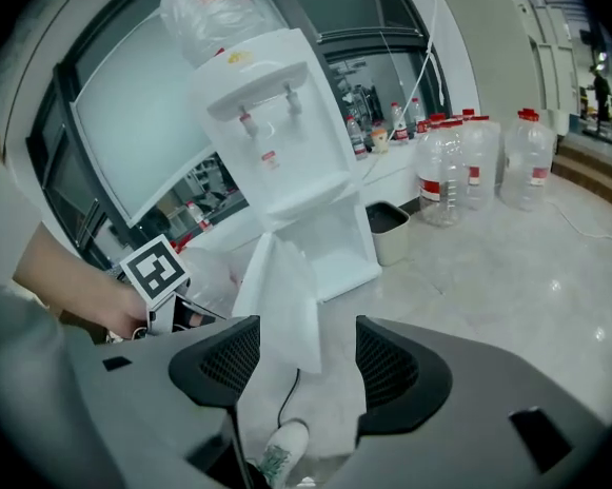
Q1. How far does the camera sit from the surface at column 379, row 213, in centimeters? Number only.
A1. 73.5

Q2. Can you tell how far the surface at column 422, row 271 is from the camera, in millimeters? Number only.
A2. 554

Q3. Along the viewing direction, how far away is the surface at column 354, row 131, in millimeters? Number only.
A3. 655

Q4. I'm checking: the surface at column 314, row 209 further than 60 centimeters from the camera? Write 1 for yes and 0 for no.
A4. 0

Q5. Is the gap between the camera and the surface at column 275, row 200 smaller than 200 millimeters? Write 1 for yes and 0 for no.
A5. 0

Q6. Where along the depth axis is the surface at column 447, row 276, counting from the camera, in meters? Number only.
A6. 0.482

